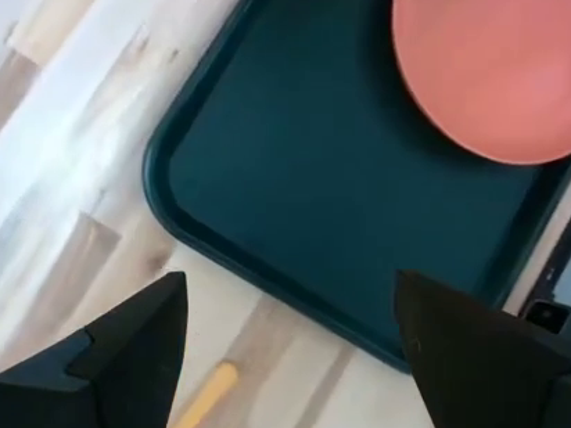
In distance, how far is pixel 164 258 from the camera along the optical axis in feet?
1.25

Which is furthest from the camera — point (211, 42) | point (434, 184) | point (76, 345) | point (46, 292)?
point (434, 184)

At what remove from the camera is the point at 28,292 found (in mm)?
354

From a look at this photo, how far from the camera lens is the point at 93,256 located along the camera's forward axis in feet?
1.20

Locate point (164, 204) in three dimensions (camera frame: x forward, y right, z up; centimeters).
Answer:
(36.7, -10.1, 0.8)

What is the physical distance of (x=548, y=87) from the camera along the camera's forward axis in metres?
0.46

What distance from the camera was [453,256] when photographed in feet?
1.46

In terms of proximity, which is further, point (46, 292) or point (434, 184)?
point (434, 184)

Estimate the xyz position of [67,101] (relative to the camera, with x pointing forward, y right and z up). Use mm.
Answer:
(363, -185, 95)

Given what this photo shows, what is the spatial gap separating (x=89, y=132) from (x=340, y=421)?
0.34 m

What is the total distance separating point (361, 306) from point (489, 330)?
35.5 centimetres

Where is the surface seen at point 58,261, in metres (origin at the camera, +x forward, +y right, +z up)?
(0.360, -0.190, -0.039)

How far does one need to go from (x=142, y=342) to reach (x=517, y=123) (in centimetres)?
45.7

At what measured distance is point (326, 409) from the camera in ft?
1.36

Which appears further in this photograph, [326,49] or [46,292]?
[326,49]

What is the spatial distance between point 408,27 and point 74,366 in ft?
1.41

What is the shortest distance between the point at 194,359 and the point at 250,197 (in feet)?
0.49

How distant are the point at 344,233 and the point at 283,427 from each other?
7.23 inches

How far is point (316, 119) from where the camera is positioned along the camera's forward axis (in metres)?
0.41

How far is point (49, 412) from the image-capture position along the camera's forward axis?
0.04 meters

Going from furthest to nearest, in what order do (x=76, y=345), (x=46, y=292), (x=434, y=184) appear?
(x=434, y=184) > (x=46, y=292) > (x=76, y=345)

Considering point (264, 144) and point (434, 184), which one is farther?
point (434, 184)

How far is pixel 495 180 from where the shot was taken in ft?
1.50
